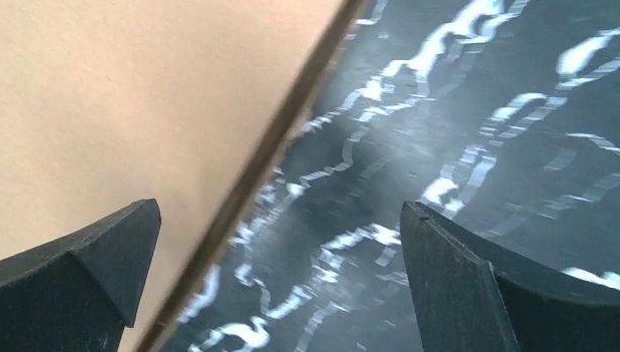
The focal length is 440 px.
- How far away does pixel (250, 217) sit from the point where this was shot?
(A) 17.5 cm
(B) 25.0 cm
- B
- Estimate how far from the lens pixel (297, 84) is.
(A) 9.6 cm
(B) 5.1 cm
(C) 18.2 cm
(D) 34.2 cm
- C
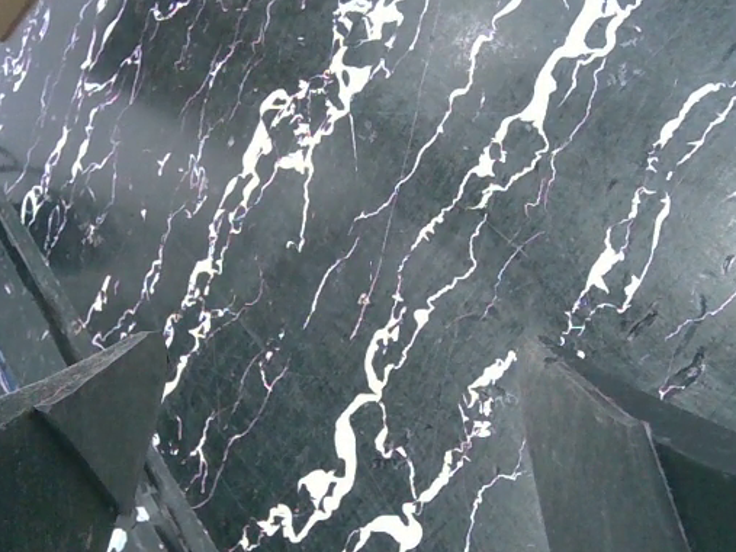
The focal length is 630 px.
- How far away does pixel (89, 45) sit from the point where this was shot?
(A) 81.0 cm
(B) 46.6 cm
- B
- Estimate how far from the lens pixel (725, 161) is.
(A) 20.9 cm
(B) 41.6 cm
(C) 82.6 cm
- A
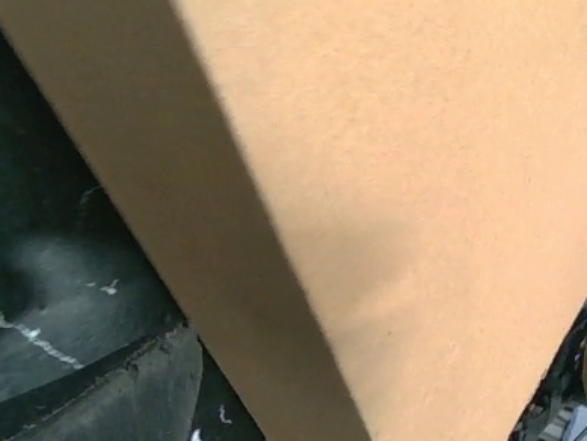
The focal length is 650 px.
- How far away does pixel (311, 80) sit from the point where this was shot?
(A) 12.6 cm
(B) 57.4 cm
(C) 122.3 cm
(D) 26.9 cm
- A
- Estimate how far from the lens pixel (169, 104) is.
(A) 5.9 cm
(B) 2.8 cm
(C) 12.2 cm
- C
